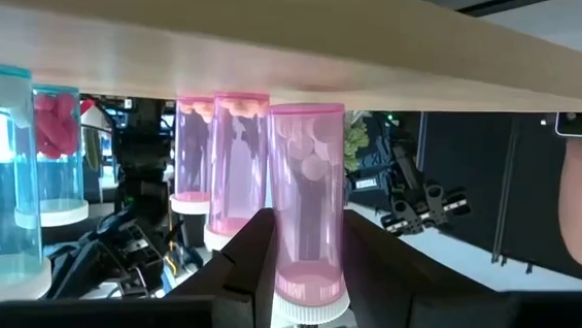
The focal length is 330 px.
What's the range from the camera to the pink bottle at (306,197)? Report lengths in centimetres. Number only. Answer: 9.3
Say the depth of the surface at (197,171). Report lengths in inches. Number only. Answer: 7.1
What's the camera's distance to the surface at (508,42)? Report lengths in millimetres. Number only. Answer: 65
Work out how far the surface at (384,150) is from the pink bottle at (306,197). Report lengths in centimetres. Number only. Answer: 81.6
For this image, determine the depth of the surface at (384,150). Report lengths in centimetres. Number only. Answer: 87.3
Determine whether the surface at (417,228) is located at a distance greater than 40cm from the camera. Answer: Yes
